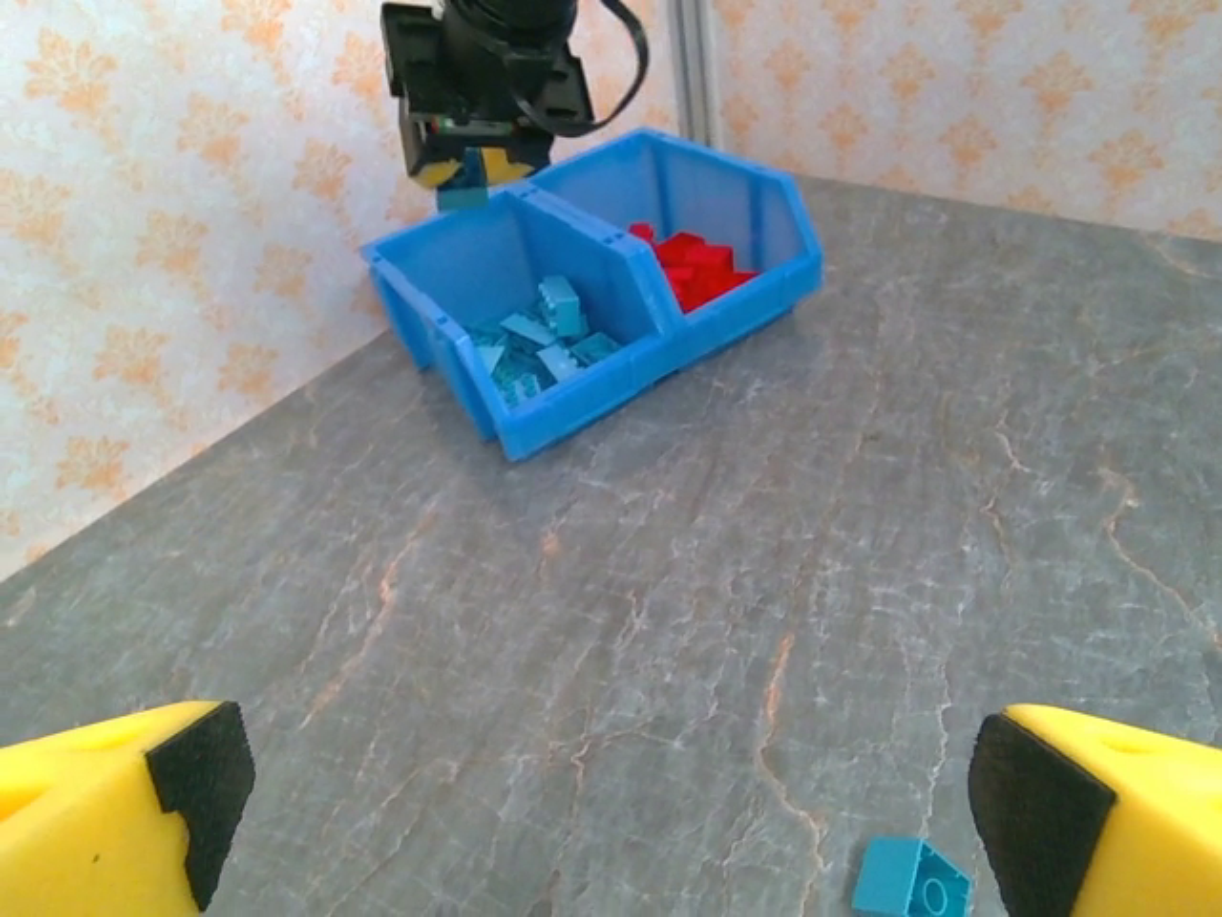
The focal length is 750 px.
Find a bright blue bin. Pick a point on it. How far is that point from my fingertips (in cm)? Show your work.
Where the fingertips would meet: pixel (611, 738), depth ~ 9.4 cm
Bright blue bin: pixel (461, 268), depth ~ 67.6 cm
Ahead = object depth - fingertip depth = 67.6 - 9.4 = 58.2 cm
Right of the fingertips ~ -12.8 cm
Down from the fingertips ~ -20.7 cm
Straight-line distance = sqrt(ahead**2 + right**2 + down**2) = sqrt(58.2**2 + (-12.8)**2 + (-20.7)**2) = 63.1 cm
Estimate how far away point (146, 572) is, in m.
0.554
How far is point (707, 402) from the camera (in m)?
0.584
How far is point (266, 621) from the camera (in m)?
0.498
